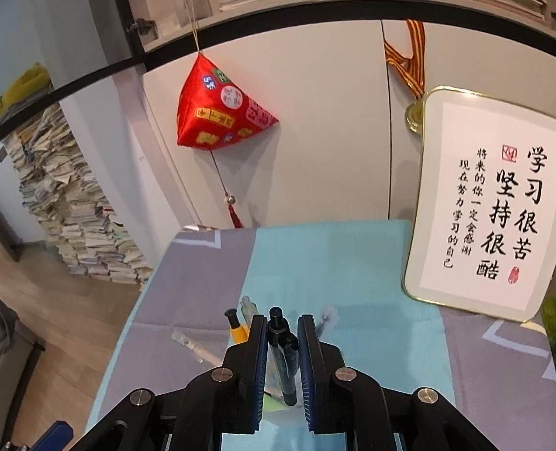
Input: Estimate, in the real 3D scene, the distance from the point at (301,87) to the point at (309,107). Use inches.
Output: It's about 1.8 in.
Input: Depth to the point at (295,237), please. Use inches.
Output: Looks like 16.3 in.
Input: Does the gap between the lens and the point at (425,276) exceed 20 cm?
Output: yes
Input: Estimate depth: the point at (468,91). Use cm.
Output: It's roughly 19.9 cm from the lens.
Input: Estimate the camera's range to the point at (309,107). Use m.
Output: Maybe 0.500 m.
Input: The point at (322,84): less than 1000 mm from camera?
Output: yes
